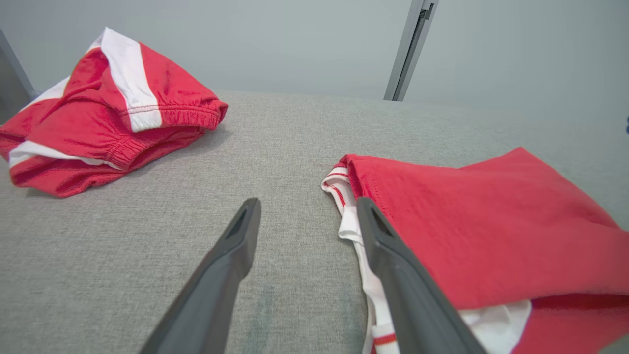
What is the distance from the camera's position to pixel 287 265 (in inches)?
6.11

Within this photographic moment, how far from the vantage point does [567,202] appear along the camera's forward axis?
0.500 feet

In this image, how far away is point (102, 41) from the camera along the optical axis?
0.210m

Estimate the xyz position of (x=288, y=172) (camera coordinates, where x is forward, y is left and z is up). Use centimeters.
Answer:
(22.1, 2.2, -0.2)

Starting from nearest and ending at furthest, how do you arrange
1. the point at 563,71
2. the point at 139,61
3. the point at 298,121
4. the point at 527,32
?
1. the point at 139,61
2. the point at 298,121
3. the point at 527,32
4. the point at 563,71

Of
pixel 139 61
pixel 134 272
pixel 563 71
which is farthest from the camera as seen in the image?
pixel 563 71

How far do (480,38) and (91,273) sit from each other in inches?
32.84

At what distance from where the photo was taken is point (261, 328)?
5.11 inches

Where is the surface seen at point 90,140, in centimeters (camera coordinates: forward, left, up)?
(18.1, 17.1, 2.4)

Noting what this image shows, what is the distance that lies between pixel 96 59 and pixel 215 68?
40.5 cm

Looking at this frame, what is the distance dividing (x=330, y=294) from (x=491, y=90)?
2.669 feet

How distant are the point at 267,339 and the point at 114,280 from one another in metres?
0.098

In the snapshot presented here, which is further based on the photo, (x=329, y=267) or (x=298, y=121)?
(x=298, y=121)

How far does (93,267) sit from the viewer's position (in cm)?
14.5

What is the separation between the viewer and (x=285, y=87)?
64.6 centimetres

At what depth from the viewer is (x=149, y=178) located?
7.97 inches

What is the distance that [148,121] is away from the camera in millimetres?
192

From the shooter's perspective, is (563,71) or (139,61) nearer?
(139,61)

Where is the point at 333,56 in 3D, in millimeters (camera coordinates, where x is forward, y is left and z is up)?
(606, -53, 287)

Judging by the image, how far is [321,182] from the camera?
8.42 inches

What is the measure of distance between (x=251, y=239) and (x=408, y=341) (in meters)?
0.058

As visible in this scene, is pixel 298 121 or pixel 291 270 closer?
pixel 291 270

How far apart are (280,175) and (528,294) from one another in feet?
0.587
